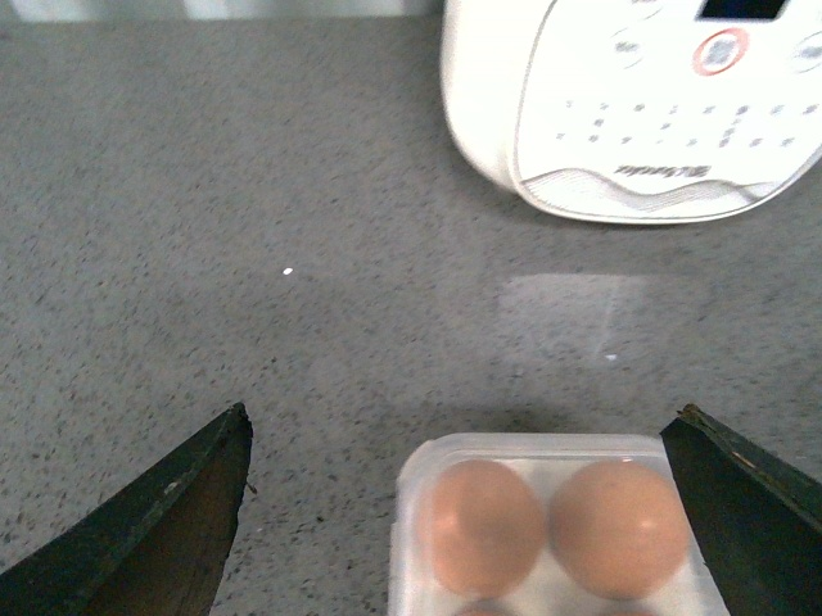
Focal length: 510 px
(1) For this image, determine the depth of the smooth orange-brown egg at pixel (480, 520). I need it in m.
Solution: 0.145 m
(2) Jaw opening for the smooth orange-brown egg at pixel (480, 520) in m?
Solution: 0.035 m
